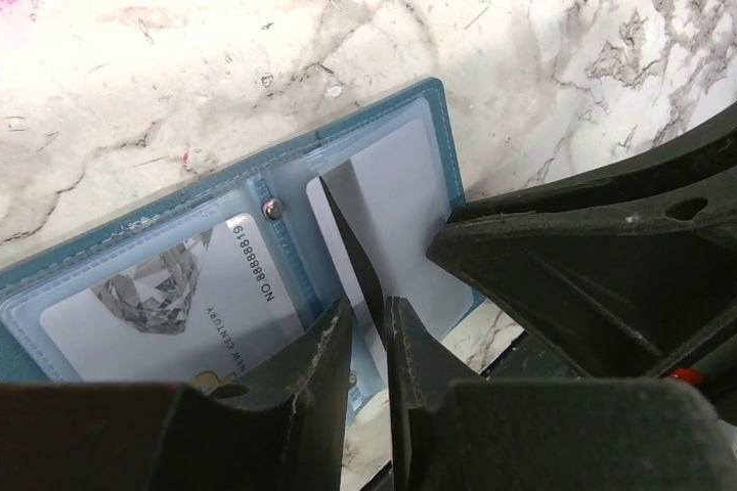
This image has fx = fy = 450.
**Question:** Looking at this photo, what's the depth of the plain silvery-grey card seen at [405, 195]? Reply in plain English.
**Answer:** It's roughly 16 cm from the lens.

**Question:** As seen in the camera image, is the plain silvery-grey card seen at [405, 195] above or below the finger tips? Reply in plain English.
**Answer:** The plain silvery-grey card seen at [405, 195] appears above the finger tips in the camera image.

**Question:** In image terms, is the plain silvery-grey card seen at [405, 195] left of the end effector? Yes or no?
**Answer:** no

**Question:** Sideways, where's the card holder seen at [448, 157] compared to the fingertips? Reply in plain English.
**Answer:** 3 cm to the right, approximately.

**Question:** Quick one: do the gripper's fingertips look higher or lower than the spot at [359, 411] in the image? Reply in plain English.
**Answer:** In the image, the gripper's fingertips appear higher than the spot at [359, 411].

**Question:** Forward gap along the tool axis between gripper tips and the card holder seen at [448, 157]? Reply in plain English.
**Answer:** Still 6 cm.

